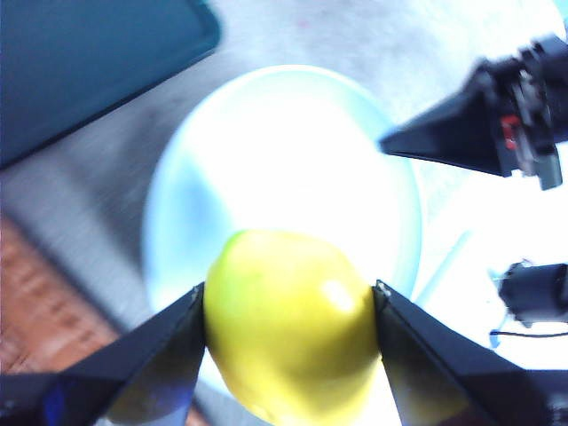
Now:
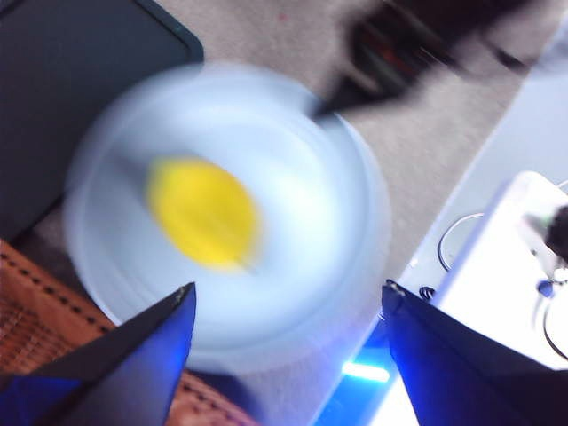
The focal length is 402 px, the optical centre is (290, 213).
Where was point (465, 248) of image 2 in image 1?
[431, 286]
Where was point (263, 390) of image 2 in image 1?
[223, 407]
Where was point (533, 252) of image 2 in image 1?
[487, 301]
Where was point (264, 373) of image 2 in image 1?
hidden
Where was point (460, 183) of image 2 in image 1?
[435, 223]
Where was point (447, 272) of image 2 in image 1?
hidden
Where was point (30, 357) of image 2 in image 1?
out of view
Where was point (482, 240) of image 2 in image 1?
[447, 281]
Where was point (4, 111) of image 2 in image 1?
out of view
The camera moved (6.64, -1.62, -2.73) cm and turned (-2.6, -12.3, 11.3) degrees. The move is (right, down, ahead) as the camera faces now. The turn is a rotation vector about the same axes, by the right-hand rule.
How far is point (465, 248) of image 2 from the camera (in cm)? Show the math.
In image 1: (431, 286)
Lens distortion: small
Without the rotation = (431, 286) rotated by (2.6, 12.3, -11.3) degrees = (547, 233)
Parallax in x = 547 - 465 = 82 px
Pixels from centre = 547 - 290 = 257 px
Depth = (focal length · move right - pixels from centre · move ahead) / parallax = (402 · 6.64 - 257 · (-2.73)) / 82 = (2669.28 - (-701.61)) / 82 = 3370.89 / 82 = 41.1 cm
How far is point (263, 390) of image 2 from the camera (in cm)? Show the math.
In image 1: (223, 407)
Lens distortion: small
Without the rotation = (223, 407) rotated by (2.6, 12.3, -11.3) degrees = (346, 385)
Parallax in x = 346 - 263 = 83 px
Pixels from centre = 346 - 290 = 56 px
Depth = (focal length · move right - pixels from centre · move ahead) / parallax = (402 · 6.64 - 56 · (-2.73)) / 83 = (2669.28 - (-152.88)) / 83 = 2822.16 / 83 = 34.0 cm
